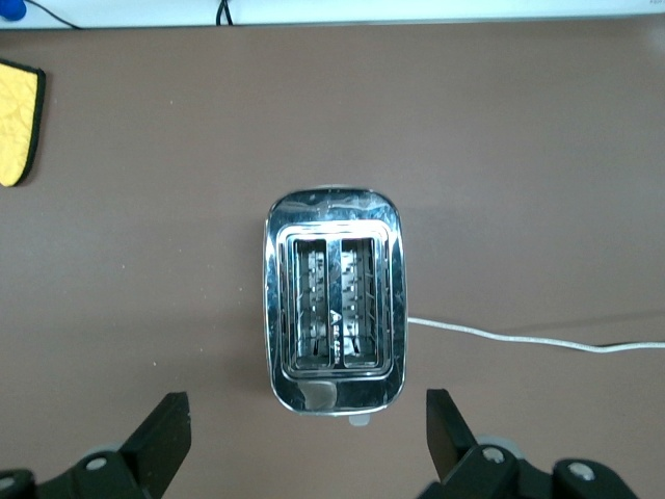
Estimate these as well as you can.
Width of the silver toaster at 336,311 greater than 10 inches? Nope.
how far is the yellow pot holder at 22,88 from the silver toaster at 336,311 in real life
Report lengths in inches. 22.9 inches.
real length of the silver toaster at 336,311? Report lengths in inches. 9.7 inches.
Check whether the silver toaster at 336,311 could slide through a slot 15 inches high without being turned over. Yep.
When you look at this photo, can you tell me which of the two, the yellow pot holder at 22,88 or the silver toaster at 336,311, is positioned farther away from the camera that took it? The yellow pot holder.
